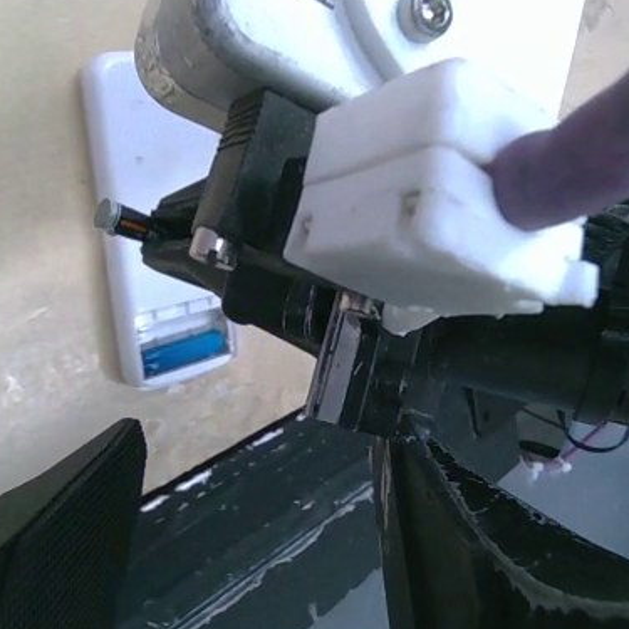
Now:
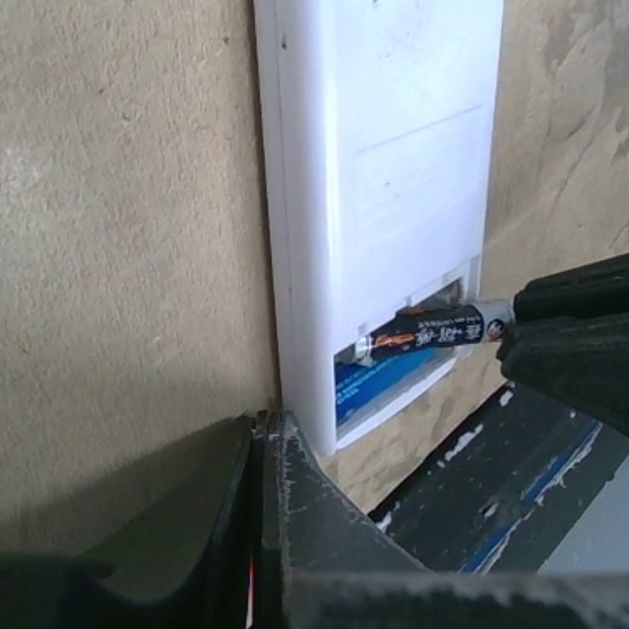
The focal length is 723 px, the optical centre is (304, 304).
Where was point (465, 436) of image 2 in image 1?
[269, 434]
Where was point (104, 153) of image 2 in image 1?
[26, 221]
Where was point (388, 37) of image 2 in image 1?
[150, 178]
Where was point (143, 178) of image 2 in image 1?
[43, 234]
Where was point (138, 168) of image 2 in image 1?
[41, 230]
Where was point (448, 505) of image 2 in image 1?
[261, 482]
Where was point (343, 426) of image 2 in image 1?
[152, 376]
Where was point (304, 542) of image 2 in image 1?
on the gripper
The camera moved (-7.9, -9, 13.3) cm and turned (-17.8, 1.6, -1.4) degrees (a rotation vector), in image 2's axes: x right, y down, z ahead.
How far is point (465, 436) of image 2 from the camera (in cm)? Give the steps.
Match in image 1: (269, 434)
Lens distortion: small
Without the rotation = (269, 434) rotated by (17.8, -1.6, 1.4) degrees = (248, 206)
Shift in y = 206 - 436 = -230 px
Pixels from centre = 206 - 304 = -98 px
Depth = (focal length * move down - pixels from centre * move ahead) / shift = (723 * (-9) - (-98) * 13.3) / (-230) = (-6507 - (-1303.4)) / (-230) = -5203.6 / (-230) = 22.6 cm
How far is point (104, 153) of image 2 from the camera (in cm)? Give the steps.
Match in image 1: (26, 221)
Lens distortion: small
Without the rotation = (26, 221) rotated by (17.8, -1.6, 1.4) degrees = (-19, -34)
Shift in y = -34 - 153 = -187 px
Pixels from centre = -34 - 304 = -338 px
Depth = (focal length * move down - pixels from centre * move ahead) / shift = (723 * (-9) - (-338) * 13.3) / (-187) = (-6507 - (-4495.4)) / (-187) = -2011.6 / (-187) = 10.8 cm
